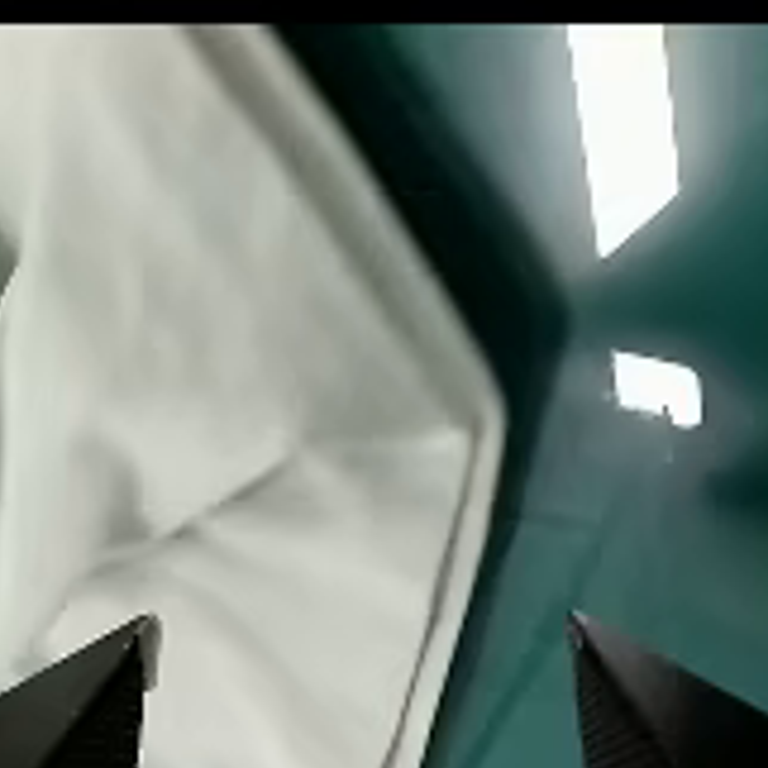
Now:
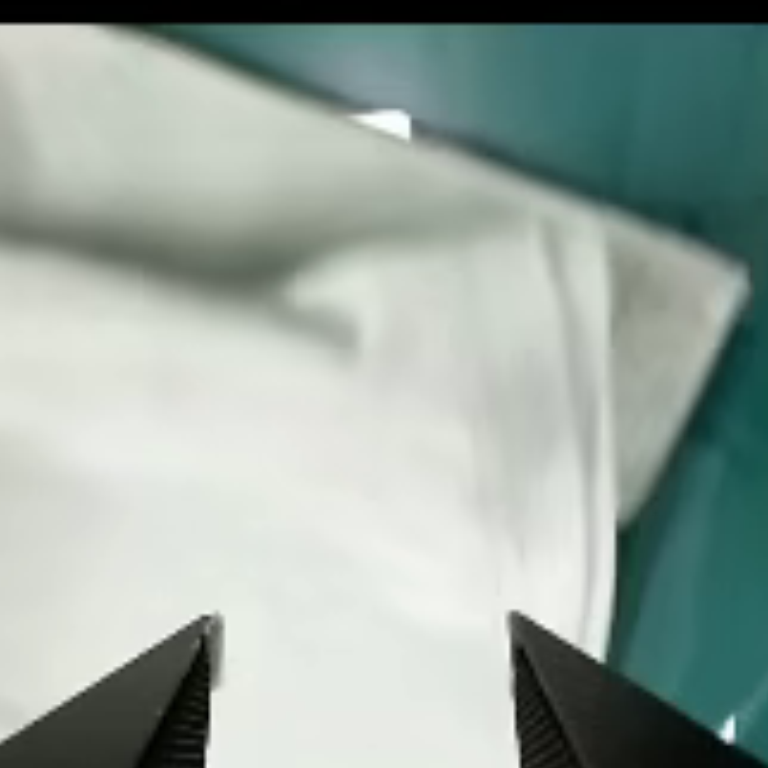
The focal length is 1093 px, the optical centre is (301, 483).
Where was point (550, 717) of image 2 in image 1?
on the gripper
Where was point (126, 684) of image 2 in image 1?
on the gripper
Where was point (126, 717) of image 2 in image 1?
on the gripper
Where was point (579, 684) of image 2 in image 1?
on the gripper
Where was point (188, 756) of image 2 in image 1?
on the gripper
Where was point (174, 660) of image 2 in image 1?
on the gripper
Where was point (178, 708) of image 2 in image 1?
on the gripper
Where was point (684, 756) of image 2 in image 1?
on the gripper
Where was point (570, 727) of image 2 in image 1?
on the gripper
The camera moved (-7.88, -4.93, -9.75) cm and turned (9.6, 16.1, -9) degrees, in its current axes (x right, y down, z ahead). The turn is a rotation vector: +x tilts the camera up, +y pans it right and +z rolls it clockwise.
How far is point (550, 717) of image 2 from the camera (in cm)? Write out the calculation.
Same point in image 1: it moves with the camera, so can't triangulate
Depth by eye ≈ 13.7 cm
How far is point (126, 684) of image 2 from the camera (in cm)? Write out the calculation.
Same point in image 1: it moves with the camera, so can't triangulate
Depth by eye ≈ 14.0 cm
